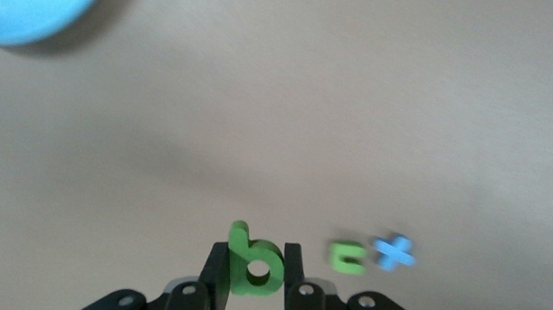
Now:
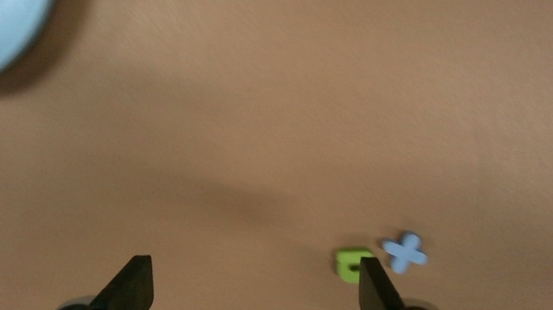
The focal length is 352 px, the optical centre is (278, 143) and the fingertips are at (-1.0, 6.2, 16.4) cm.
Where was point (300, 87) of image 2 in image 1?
[323, 88]
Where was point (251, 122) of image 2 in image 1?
[272, 113]
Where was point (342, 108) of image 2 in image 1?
[357, 113]
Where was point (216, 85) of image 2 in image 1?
[246, 75]
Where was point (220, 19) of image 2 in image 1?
[258, 14]
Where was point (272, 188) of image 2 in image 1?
[281, 176]
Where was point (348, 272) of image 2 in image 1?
[340, 262]
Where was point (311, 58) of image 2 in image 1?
[337, 63]
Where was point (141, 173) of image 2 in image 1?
[162, 145]
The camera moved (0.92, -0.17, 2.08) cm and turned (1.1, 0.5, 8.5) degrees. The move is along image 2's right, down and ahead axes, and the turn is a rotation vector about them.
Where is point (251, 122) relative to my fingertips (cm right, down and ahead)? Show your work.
Same point in image 1: (272, 113)
Lens distortion: small
Corrected for the turn = (272, 113) rotated by (-1.1, -0.5, -8.5) degrees = (265, 121)
Disparity in x = 265 − 251 = 14 px
Pixels from centre = 265 − 278 = -13 px
Depth = (focal length × move right − pixels from centre × move ahead) ÷ disparity = (352 × 0.92 − (-13) × 2.08) ÷ 14 = (323.84 − (-27.04)) ÷ 14 = 350.88 ÷ 14 = 25.1 cm
Right of the camera = (x − centre x) × depth ÷ focal length = (251 − 278) × 25.1 ÷ 352 = -1.9 cm
Down from the camera = (y − centre y) × depth ÷ focal length = (122 − 143) × 25.1 ÷ 352 = -1.5 cm
From the fingertips = (right, down, depth) − fingertips = (-1.9, -1.5, 25.1) − (-1.0, 6.2, 16.4) = (-0.9, -7.7, 8.7) cm
Would the fingertips close on that exact spot? no
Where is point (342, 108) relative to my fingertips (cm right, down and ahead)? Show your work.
Same point in image 1: (357, 113)
Lens distortion: small
Corrected for the turn = (357, 113) rotated by (-1.1, -0.5, -8.5) degrees = (349, 109)
Disparity in x = 349 − 342 = 7 px, too small to triangulate
Depth ≈ 24.1 cm
Right of the camera = (x − centre x) × depth ÷ focal length = (342 − 278) × 24.1 ÷ 352 = 4.4 cm
Down from the camera = (y − centre y) × depth ÷ focal length = (108 − 143) × 24.1 ÷ 352 = -2.4 cm
From the fingertips = (right, down, depth) − fingertips = (4.4, -2.4, 24.1) − (-1.0, 6.2, 16.4) = (5.4, -8.6, 7.7) cm
Would the fingertips close on that exact spot? no
